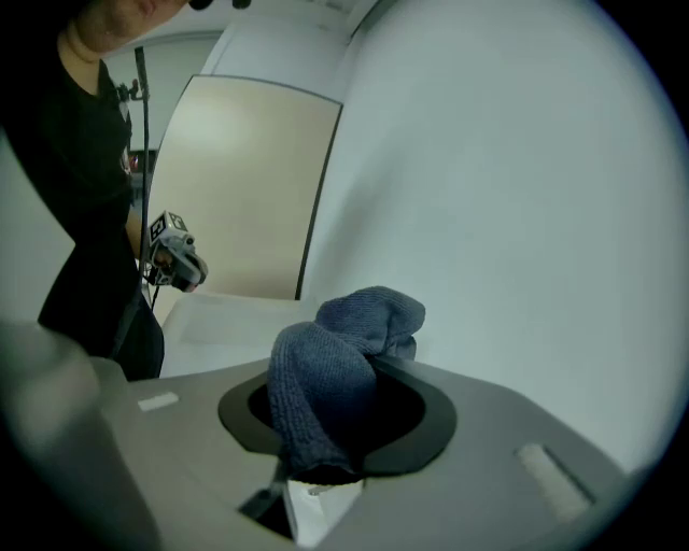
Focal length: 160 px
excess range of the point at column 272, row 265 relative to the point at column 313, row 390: 765mm.
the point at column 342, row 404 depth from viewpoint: 66mm.
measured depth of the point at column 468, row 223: 172mm.
